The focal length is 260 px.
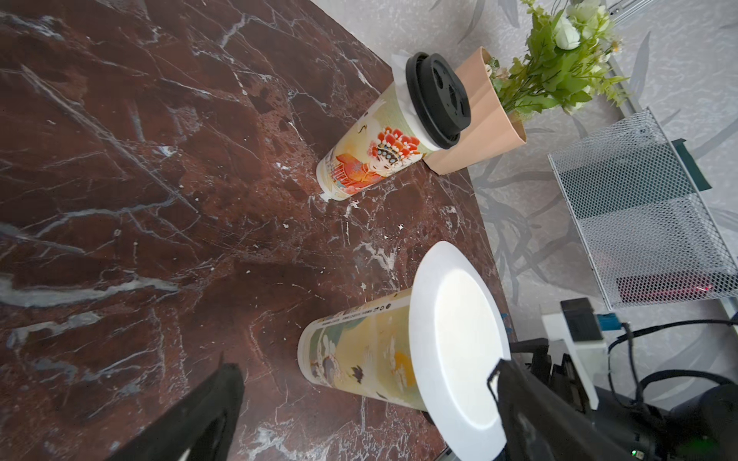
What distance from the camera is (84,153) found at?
0.193 meters

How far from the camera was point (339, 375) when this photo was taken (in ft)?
0.682

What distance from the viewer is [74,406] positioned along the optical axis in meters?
0.155

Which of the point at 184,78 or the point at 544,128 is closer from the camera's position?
the point at 184,78

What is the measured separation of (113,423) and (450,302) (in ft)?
0.734

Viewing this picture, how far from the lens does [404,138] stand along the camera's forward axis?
0.834ft

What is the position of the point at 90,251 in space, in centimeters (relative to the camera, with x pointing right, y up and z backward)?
(-19.2, -1.4, -18.0)

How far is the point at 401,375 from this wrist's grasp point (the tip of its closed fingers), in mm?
75

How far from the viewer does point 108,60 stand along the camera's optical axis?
22.2 cm

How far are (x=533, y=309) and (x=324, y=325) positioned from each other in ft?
2.264

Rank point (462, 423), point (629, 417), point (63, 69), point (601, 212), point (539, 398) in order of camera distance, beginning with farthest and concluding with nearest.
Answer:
point (601, 212) → point (629, 417) → point (63, 69) → point (462, 423) → point (539, 398)

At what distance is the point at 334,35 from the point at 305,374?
534 mm

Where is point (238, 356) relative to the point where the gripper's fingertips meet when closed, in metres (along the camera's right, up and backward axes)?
(-0.111, -0.052, -0.128)

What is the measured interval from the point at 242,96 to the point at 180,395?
28.6cm

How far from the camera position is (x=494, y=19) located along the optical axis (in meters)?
0.612

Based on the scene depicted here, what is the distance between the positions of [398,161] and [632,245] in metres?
0.571

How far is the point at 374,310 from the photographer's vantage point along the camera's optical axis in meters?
0.197

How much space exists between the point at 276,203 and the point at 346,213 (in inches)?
4.05

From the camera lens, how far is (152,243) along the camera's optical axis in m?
0.205

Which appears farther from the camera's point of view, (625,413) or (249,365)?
(625,413)

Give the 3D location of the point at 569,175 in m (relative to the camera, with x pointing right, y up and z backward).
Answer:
(0.464, 0.116, -0.593)

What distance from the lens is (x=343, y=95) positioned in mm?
452

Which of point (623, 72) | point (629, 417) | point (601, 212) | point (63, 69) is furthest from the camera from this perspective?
point (623, 72)

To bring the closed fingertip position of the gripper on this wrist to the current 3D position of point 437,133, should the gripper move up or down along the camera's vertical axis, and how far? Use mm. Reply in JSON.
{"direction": "up", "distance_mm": 133}

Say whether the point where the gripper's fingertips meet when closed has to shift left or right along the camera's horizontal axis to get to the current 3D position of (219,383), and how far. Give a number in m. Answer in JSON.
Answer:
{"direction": "left", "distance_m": 0.047}

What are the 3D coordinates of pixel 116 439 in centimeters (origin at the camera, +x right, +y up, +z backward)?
(-15.8, -12.4, -16.3)

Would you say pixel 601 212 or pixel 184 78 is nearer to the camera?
pixel 184 78
